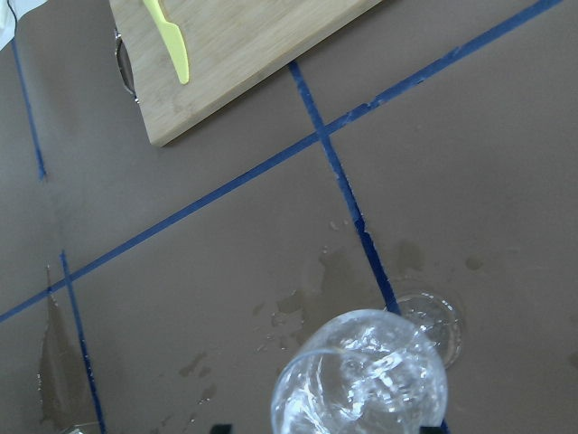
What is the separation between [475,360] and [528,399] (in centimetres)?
4.4

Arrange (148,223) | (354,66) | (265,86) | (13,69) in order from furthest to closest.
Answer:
(13,69)
(148,223)
(265,86)
(354,66)

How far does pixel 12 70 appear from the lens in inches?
25.71

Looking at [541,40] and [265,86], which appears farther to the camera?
[265,86]

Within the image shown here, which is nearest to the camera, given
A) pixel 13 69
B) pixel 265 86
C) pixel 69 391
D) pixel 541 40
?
pixel 541 40

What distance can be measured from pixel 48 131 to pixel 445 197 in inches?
21.73

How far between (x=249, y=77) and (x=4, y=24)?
512mm

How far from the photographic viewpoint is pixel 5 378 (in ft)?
2.034

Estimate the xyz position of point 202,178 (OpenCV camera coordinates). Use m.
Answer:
(-0.098, -0.042, 0.468)

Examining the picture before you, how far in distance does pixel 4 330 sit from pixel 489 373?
65.9cm

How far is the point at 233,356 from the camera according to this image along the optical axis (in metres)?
0.437

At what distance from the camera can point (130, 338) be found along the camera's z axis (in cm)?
50.6

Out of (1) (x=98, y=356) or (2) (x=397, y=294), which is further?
(1) (x=98, y=356)

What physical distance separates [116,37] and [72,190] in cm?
21.1

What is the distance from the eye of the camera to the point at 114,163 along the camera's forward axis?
0.535 metres

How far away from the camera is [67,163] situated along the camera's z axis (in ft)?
1.897

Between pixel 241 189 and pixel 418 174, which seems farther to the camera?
pixel 241 189

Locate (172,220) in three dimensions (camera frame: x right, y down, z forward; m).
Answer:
(-0.138, 0.005, 0.487)

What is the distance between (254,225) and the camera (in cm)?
43.4

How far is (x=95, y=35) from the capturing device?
565 millimetres

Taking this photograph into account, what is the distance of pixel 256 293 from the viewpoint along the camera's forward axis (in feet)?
1.403

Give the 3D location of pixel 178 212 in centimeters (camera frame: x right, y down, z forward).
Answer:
(-12.9, -0.3, 48.3)

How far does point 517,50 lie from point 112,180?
1.524 ft
